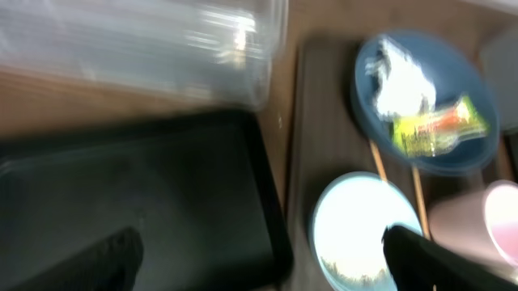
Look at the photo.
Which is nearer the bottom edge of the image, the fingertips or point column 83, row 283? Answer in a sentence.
Point column 83, row 283 is closer to the bottom edge than the fingertips.

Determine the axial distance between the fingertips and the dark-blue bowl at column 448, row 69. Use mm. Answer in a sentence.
Projected onto the approach axis, the distance from the fingertips to the dark-blue bowl at column 448, row 69 comes to 310 mm.

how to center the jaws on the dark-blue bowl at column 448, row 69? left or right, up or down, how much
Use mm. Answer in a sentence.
Getting the TCP in line with the dark-blue bowl at column 448, row 69 takes 266 mm right and 8 mm up.

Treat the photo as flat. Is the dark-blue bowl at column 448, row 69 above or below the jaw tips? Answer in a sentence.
In the photo, the dark-blue bowl at column 448, row 69 is above the jaw tips.

